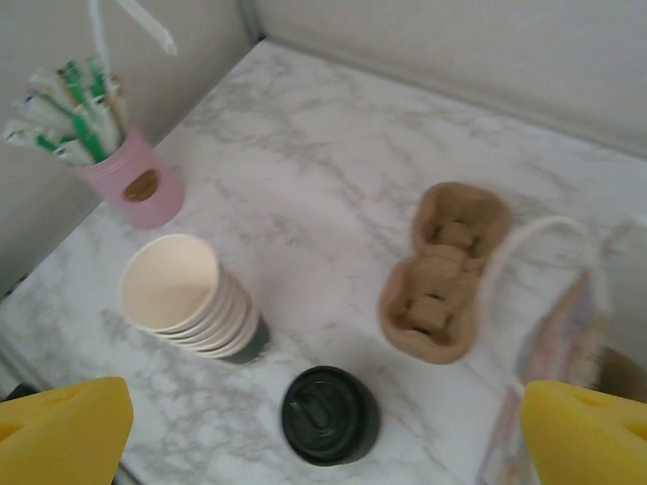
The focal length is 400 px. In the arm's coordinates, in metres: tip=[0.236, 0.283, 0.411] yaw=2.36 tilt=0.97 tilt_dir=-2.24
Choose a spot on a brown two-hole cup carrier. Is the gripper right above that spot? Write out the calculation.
Brown two-hole cup carrier: pixel (445, 274)
Spot straight below the gripper: (383, 460)
Offset right in the image ≈ 0.083 m
Offset up in the image ≈ 0.181 m
Image right, in the arm's axes = (cos(yaw), sin(yaw)) = (cos(2.36), sin(2.36)) = (-0.710, 0.704)
Image up, in the arm's axes = (-sin(yaw), cos(yaw)) = (-0.704, -0.710)
Move = offset right × image right + offset up × image up = 0.083 × (-0.710, 0.704) + 0.181 × (-0.704, -0.710) = (-0.186, -0.070) m
New position = tip + move = (0.236, 0.283) + (-0.186, -0.070) = (0.050, 0.213) m
Distance to move = √((-0.186)² + (-0.070)²) = 0.199 m
Lined up (within 0.02 m)? 0.199 ≥ 0.02, so no
